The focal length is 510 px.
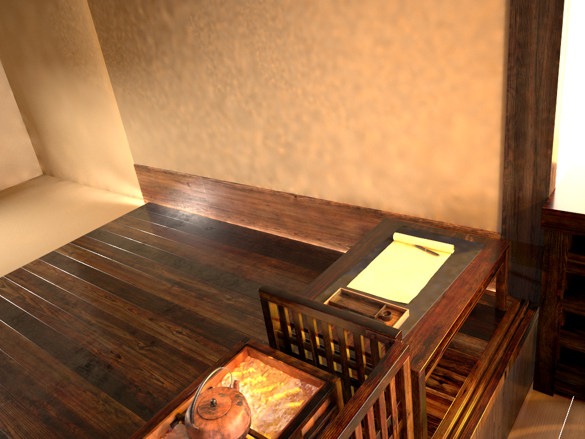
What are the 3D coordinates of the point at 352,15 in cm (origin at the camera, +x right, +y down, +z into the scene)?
(27, -86, 230)

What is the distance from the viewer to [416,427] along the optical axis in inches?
66.5

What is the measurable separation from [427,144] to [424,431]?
1.23 metres

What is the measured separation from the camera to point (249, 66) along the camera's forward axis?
2809mm

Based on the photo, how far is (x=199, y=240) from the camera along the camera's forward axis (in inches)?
131

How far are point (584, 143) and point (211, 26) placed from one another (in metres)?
2.14

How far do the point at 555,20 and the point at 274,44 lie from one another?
134cm

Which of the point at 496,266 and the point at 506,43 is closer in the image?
the point at 506,43

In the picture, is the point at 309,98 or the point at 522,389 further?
the point at 309,98

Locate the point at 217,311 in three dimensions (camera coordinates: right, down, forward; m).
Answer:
(-0.38, 0.54, 2.59)

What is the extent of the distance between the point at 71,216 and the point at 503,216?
3.31m

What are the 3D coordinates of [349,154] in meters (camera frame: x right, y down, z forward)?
(0.30, -0.26, 2.63)

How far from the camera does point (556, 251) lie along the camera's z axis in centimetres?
206

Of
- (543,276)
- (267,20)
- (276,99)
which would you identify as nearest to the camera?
(543,276)

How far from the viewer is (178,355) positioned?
7.62ft

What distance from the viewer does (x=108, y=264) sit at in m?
3.20

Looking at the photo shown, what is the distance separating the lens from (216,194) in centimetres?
347

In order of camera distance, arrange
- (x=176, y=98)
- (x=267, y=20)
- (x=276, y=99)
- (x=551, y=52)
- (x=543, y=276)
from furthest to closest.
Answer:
(x=176, y=98) > (x=276, y=99) > (x=267, y=20) > (x=543, y=276) > (x=551, y=52)

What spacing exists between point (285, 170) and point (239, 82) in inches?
22.5

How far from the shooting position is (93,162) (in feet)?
14.7

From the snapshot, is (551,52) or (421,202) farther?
(421,202)

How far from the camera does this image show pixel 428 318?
1795 millimetres

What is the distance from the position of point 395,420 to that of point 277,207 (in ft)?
5.89
